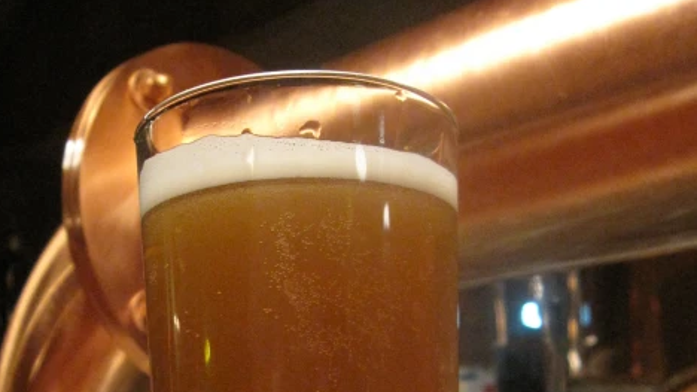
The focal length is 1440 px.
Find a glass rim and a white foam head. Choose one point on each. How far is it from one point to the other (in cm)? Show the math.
Glass rim: at (291, 78), depth ≈ 31.6 cm
White foam head: at (286, 166), depth ≈ 30.9 cm
Offset in the image plane ≈ 2.0 cm
Depth offset = 31.6 - 30.9 = 0.7 cm
Straight-line distance = sqrt(offset in the image plane^2 + depth offset^2) = sqrt(2.0^2 + 0.7^2) = 2.1 cm
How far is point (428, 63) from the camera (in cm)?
52.7
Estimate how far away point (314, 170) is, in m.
0.31
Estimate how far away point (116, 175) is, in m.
0.59
